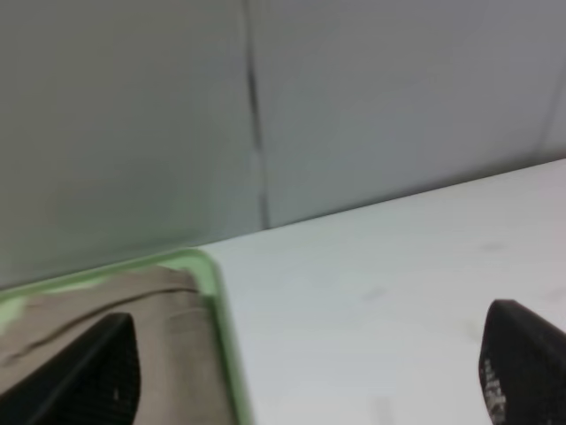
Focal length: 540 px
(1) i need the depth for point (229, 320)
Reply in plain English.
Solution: Point (229, 320) lies at roughly 0.58 m from the camera.
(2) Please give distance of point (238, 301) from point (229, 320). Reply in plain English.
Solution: Point (229, 320) lies at a distance from point (238, 301) of about 0.03 m.
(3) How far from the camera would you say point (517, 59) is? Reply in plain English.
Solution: By my estimate, point (517, 59) is 0.60 m from the camera.
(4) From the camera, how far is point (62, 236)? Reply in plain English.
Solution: Measured from the camera, point (62, 236) is 0.61 m away.
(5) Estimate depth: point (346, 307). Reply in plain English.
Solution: Point (346, 307) appears at a camera distance of 0.59 m.
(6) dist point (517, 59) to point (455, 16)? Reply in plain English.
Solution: Straight-line distance, point (517, 59) to point (455, 16): 0.11 m.
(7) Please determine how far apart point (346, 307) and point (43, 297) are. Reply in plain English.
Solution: The straight-line distance between point (346, 307) and point (43, 297) is 0.33 m.
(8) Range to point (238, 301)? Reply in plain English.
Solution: Relative to the camera, point (238, 301) sits at a depth of 0.60 m.
